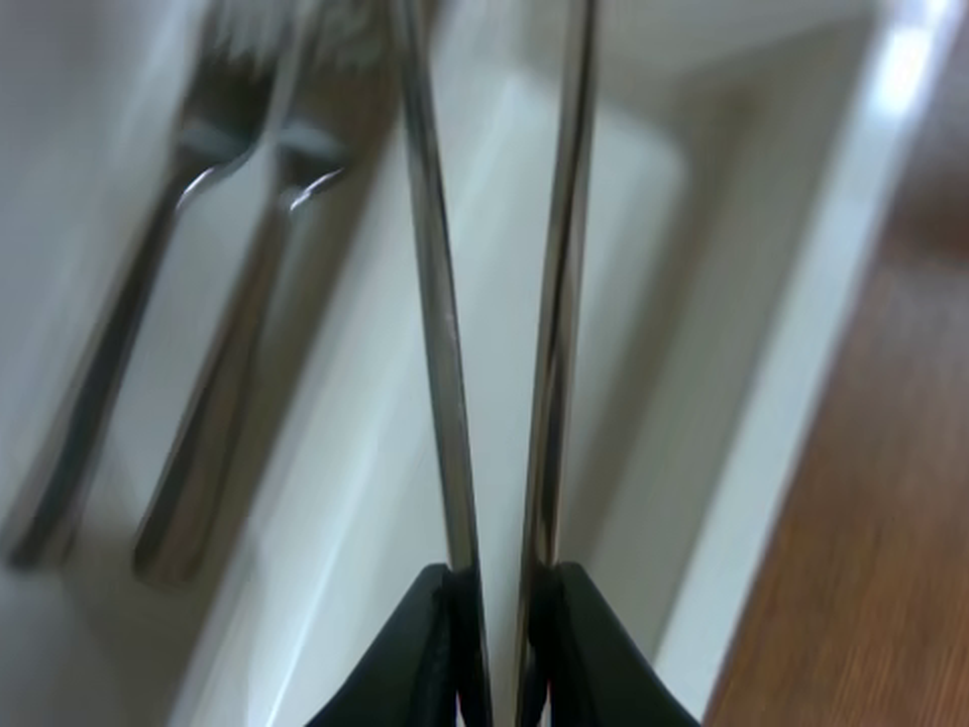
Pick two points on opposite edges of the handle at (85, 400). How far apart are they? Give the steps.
Actual size ≈ 12.1 cm
Edges: (24, 569), (165, 184)
Size in pixels = √((165 - 24)² + (569 - 184)²) = 410 px
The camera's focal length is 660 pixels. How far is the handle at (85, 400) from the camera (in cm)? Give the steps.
Distance from the camera = focal length · actual size / size in pixels = 660 · 12.1 / 410 = 19.5 cm
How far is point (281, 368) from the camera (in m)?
0.195
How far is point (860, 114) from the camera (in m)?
0.158
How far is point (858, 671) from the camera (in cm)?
20.7
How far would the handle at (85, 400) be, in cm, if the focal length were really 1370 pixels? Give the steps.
Distance from the camera = focal length · actual size / size in pixels = 1370 · 12.1 / 410 = 40.4 cm
